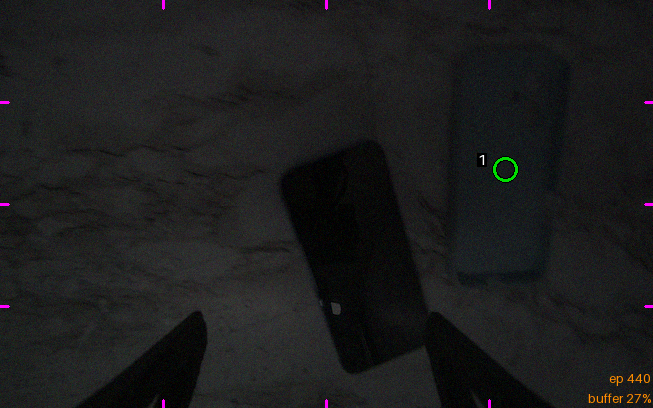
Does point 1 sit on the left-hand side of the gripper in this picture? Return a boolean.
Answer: false
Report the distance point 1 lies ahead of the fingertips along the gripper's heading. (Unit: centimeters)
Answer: To be level with point 1, the gripper must still advance 9.2 cm.
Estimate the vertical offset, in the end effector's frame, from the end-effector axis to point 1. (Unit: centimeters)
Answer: Seen from the wrist camera, point 1 sits off the gripper axis vertically, at 3.0 cm up.
